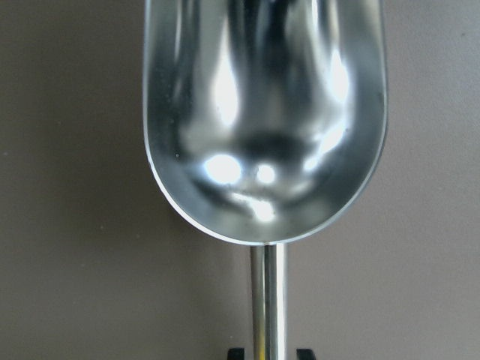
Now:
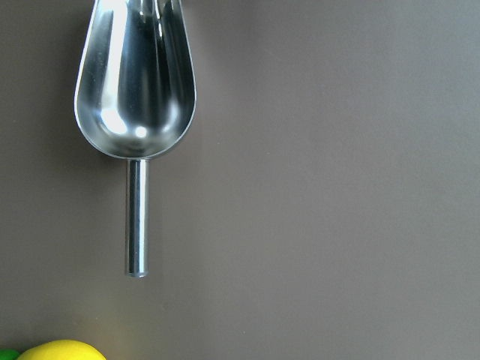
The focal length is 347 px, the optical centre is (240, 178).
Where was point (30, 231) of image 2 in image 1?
[49, 332]
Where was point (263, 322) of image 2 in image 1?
out of view
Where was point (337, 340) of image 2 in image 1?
out of view
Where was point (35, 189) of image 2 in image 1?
[55, 265]
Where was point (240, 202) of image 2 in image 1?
[391, 266]
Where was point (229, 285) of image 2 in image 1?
out of view
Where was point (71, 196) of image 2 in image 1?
[118, 274]
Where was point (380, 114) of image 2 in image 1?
out of view
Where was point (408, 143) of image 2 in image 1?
out of view
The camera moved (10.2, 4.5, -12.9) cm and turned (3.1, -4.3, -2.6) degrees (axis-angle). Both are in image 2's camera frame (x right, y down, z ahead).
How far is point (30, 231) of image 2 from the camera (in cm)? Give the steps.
Same point in image 1: (49, 332)
Lens distortion: small
Without the rotation = (49, 332) rotated by (-3.1, 4.3, 2.6) degrees = (70, 340)
Shift in y = 340 − 231 = 109 px
Pixels from centre = 340 − 178 = 162 px
Depth = (focal length × move down − pixels from centre × move ahead) ÷ shift = (347 × 4.5 − 162 × (-12.9)) ÷ 109 = (1561.5 − (-2089.8)) ÷ 109 = 3651.3 ÷ 109 = 33.5 cm
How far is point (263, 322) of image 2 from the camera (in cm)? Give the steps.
Same point in image 1: out of view, so can't triangulate
Estimated depth ≈ 34.1 cm
